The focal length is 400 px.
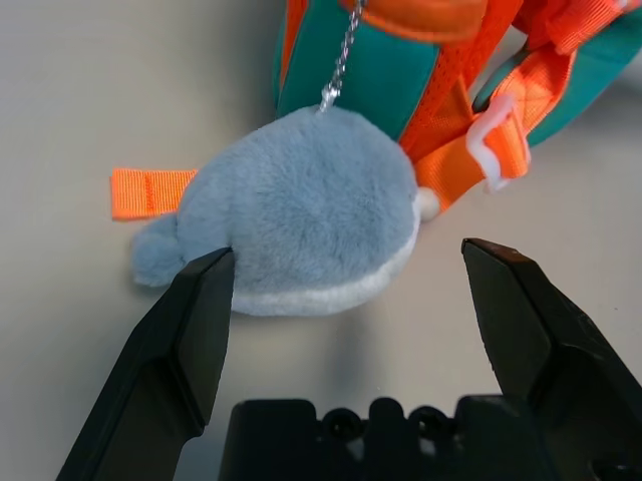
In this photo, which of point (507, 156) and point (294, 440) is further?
point (507, 156)

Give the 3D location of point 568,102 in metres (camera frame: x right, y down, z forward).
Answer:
(0.111, -0.063, 0.178)

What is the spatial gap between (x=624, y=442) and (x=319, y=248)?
80 millimetres

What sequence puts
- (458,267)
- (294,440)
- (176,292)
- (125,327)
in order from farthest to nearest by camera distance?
(458,267), (125,327), (176,292), (294,440)

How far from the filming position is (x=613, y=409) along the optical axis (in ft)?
0.215

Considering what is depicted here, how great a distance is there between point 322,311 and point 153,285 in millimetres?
66

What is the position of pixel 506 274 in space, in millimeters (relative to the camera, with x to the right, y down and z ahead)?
(45, 8, 97)

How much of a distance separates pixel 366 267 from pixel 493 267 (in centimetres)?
3.7

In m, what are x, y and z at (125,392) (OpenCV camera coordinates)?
(-0.034, 0.026, 0.069)

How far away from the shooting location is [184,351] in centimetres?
8.0

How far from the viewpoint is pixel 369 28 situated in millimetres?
134

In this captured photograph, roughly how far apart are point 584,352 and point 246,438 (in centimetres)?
6.2

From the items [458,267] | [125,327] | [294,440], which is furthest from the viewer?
[458,267]

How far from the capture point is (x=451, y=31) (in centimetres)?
12.9

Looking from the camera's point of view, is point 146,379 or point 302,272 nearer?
point 146,379

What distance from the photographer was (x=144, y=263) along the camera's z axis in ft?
0.478

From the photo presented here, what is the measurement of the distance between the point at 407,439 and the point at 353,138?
0.298 feet

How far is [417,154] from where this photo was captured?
6.95 inches

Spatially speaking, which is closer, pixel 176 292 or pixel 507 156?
pixel 176 292

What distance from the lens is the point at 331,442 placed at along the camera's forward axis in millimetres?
60

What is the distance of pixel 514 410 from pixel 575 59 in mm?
163

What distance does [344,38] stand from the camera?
141 mm

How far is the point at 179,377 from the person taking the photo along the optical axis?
0.259 feet
